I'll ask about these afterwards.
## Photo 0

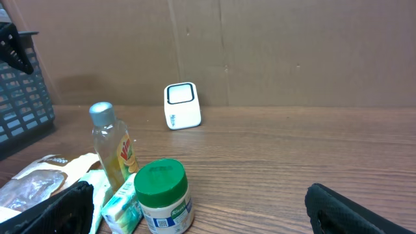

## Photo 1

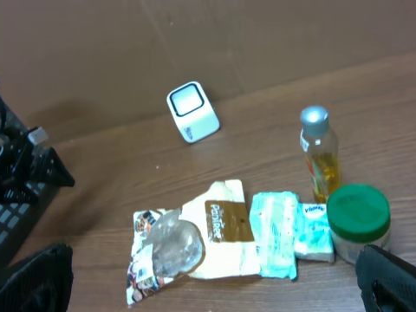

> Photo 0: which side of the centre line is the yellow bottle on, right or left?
left
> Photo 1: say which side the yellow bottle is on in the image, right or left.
right
